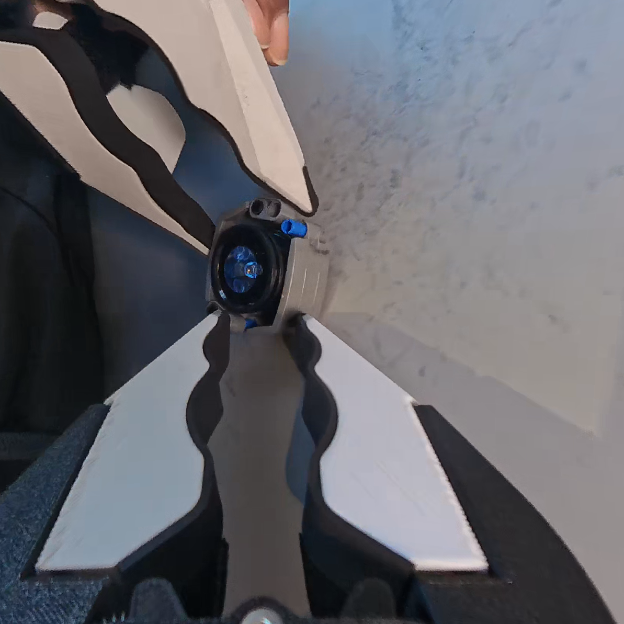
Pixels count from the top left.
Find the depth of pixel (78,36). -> 14.9 cm
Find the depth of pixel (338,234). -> 17.2 cm
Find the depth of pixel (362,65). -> 18.3 cm
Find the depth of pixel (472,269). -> 14.2 cm
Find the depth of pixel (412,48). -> 17.2 cm
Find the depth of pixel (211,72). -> 12.3 cm
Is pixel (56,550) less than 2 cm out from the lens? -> no
